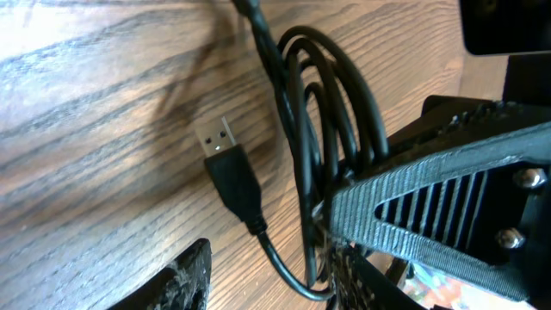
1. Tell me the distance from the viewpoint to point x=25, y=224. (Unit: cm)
Approx. 9.4 cm
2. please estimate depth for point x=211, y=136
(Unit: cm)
Approx. 14.7 cm
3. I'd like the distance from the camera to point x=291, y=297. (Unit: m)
Approx. 0.260 m
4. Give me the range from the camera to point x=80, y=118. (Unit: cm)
Approx. 10.0 cm
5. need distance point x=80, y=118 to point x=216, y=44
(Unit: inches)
Approx. 2.7 in
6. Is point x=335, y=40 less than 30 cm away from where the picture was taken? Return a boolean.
True
